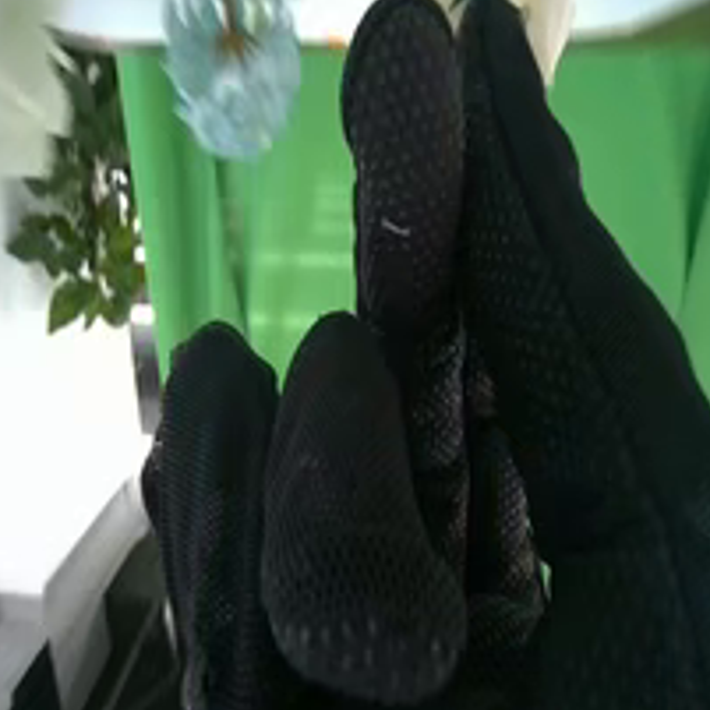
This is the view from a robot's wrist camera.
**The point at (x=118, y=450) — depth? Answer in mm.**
Around 3148 mm

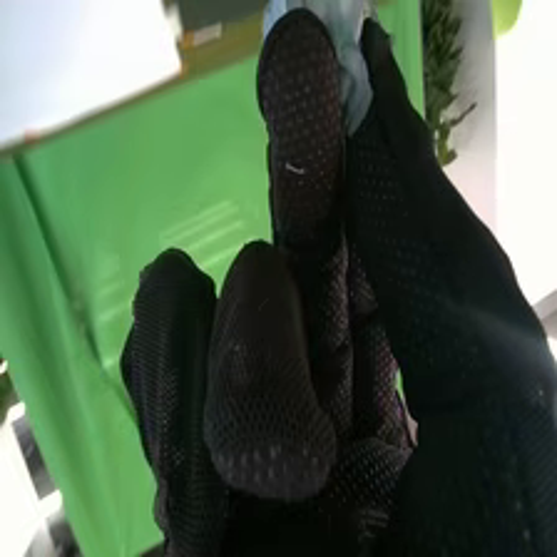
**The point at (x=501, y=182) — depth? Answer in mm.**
Around 2397 mm

